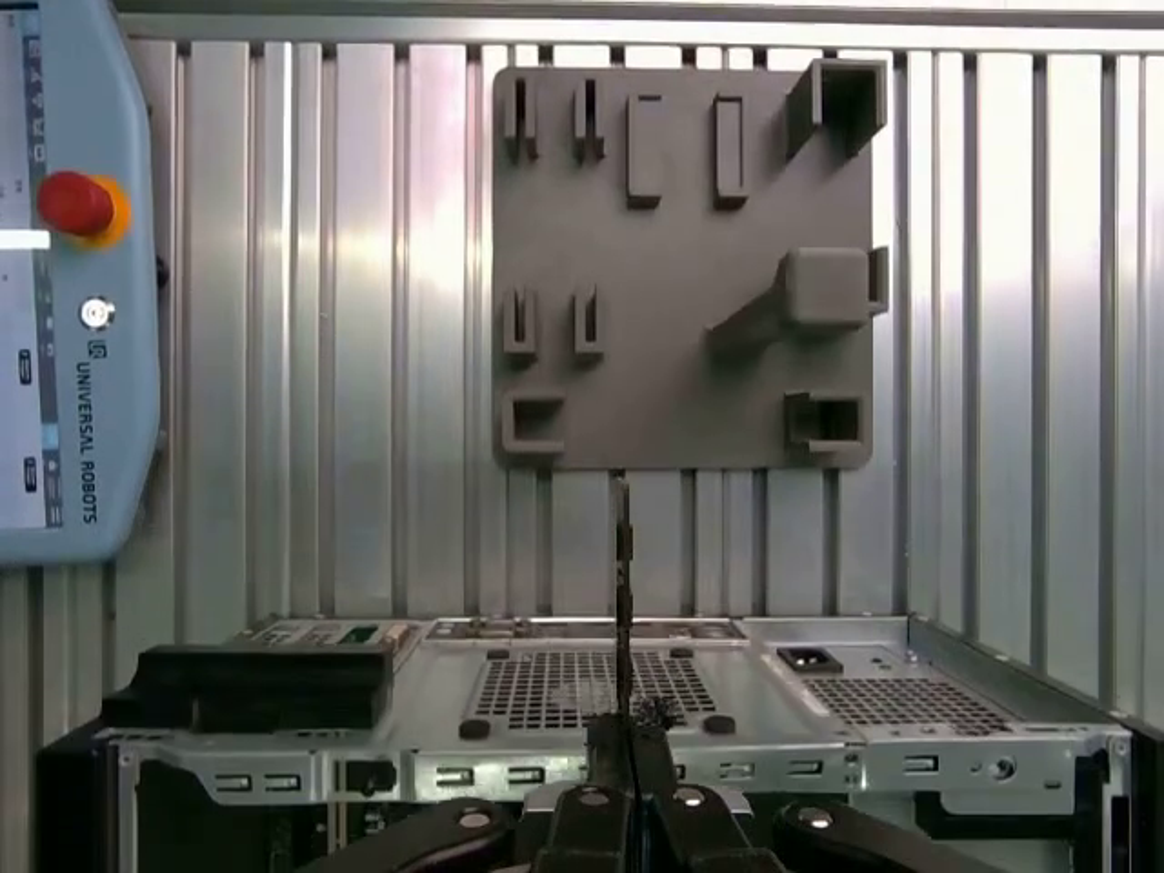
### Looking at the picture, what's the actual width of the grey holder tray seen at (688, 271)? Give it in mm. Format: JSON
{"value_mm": 201}

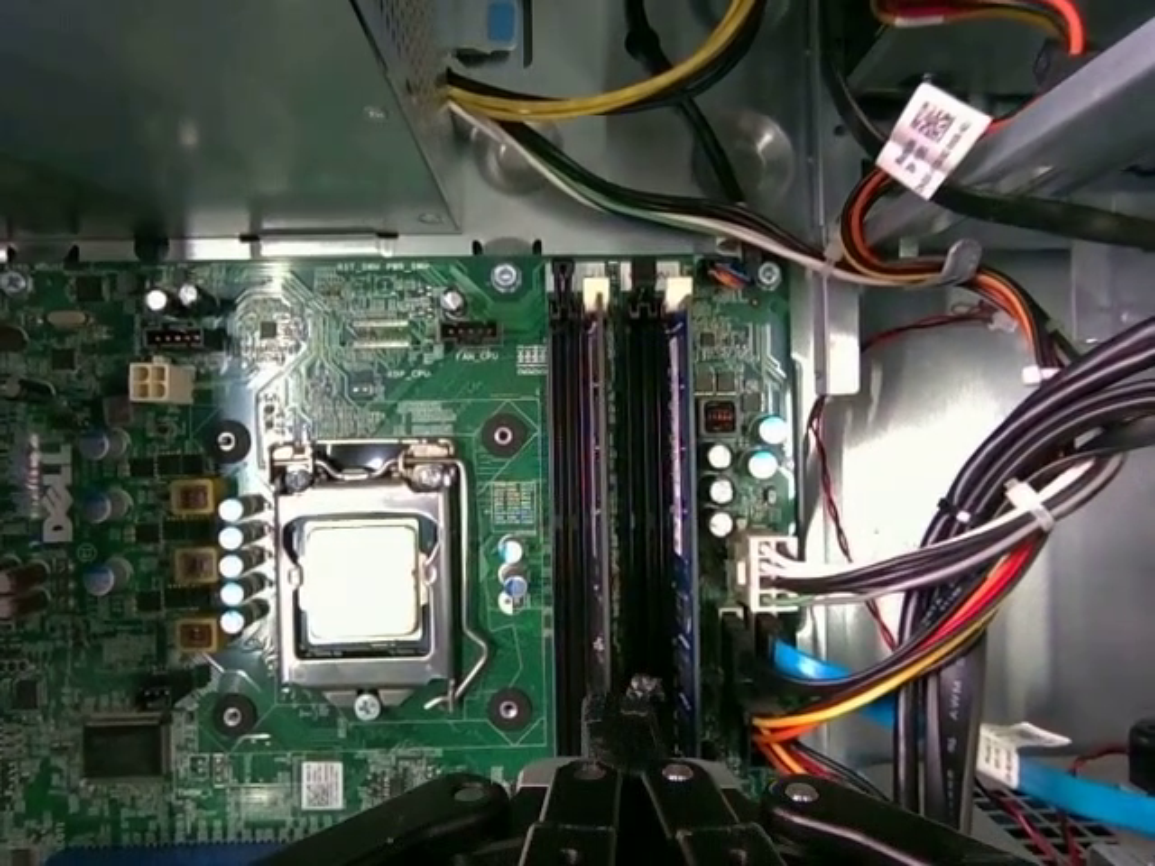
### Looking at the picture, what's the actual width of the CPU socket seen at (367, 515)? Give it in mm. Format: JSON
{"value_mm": 48}

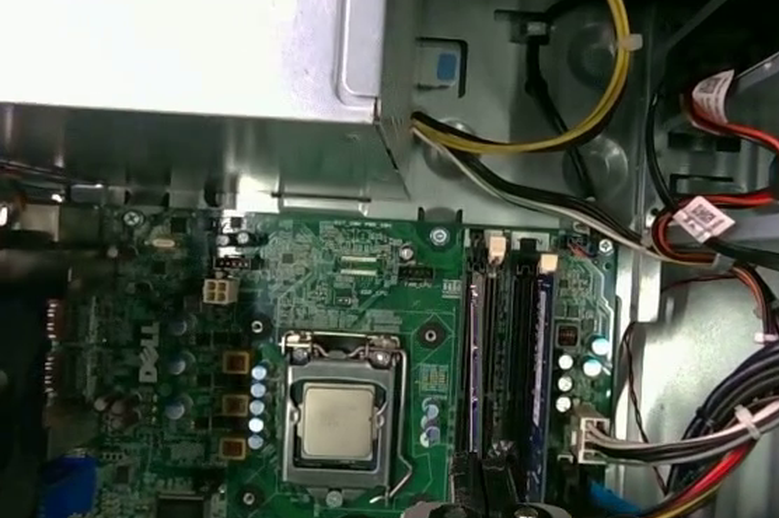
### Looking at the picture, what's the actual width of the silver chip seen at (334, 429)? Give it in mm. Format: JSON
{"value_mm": 30}

